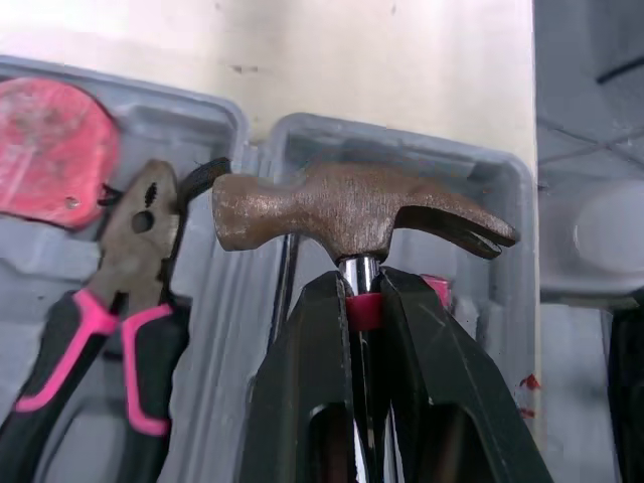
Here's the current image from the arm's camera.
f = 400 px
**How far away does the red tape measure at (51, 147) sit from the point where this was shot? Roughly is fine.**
6 inches.

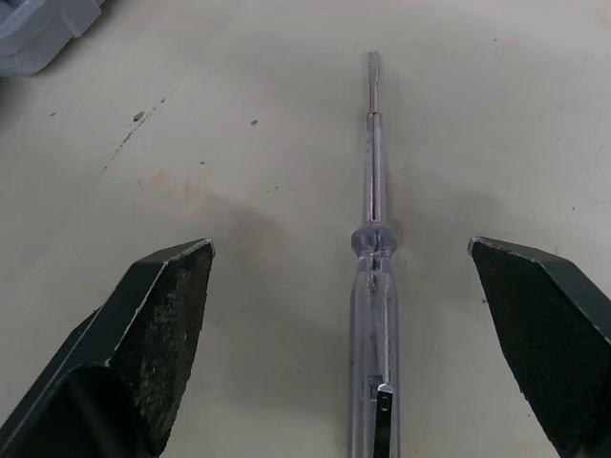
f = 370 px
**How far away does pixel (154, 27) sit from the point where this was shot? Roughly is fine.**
6 inches.

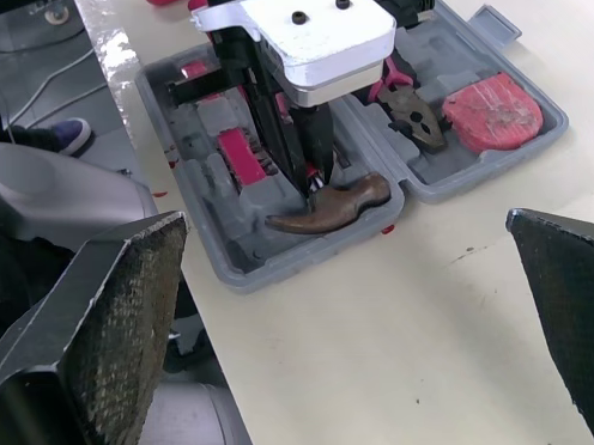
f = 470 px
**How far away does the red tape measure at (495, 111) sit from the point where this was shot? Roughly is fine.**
12 inches.

